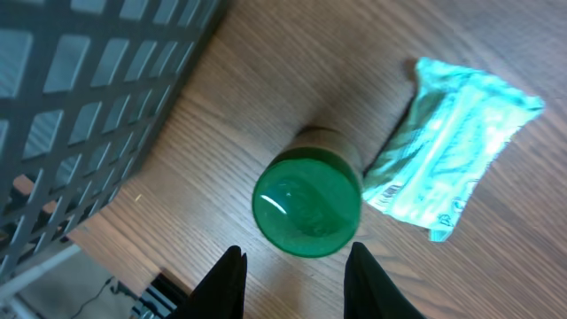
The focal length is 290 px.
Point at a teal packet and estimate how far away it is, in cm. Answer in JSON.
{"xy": [469, 111], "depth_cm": 18.1}
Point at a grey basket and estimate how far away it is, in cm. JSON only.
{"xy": [99, 56], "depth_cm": 12.3}
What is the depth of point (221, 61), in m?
0.245
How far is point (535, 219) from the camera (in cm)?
21.7
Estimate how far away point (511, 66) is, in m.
0.194
